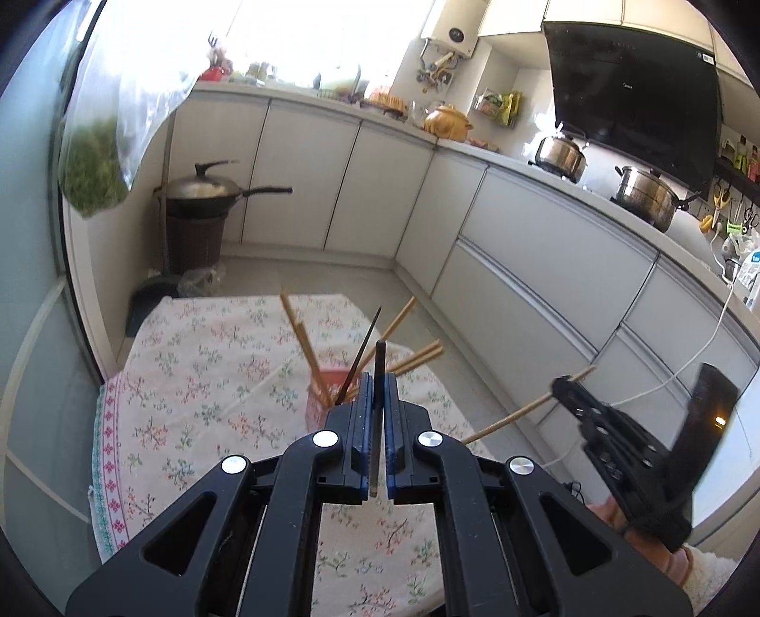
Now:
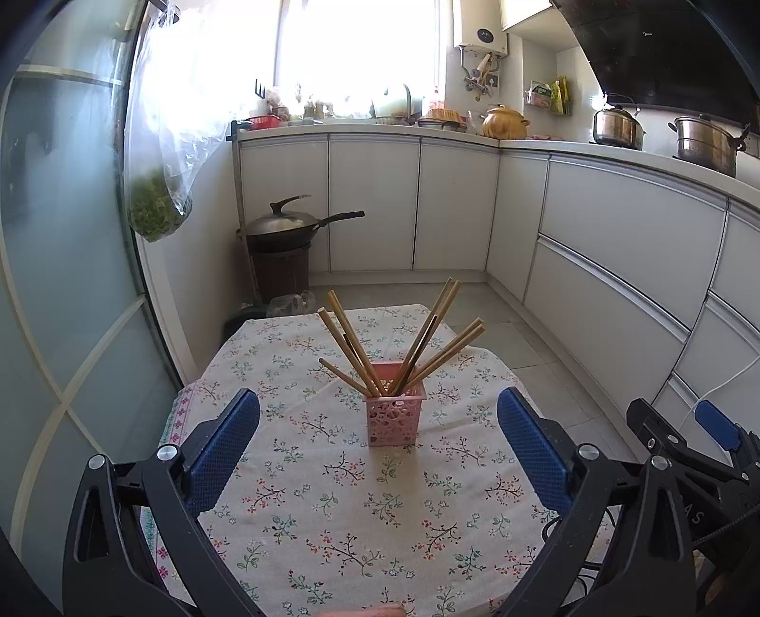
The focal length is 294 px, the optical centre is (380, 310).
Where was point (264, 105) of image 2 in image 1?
[211, 54]
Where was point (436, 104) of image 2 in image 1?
[382, 88]
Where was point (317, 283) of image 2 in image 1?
[226, 252]
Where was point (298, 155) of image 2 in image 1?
[233, 115]
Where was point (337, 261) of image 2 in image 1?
[249, 231]
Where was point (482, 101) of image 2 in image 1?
[428, 94]
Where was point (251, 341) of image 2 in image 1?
[173, 327]
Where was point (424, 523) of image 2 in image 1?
[379, 521]
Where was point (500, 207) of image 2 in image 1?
[422, 201]
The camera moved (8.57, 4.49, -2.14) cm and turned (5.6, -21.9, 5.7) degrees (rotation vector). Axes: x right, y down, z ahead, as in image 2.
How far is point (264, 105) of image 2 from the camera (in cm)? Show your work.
Match in image 1: (211, 54)
Lens distortion: too large to triangulate
Depth ≈ 130.4 cm
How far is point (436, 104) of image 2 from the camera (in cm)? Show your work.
Match in image 1: (382, 88)
Lens distortion: too large to triangulate
Depth ≈ 148.8 cm
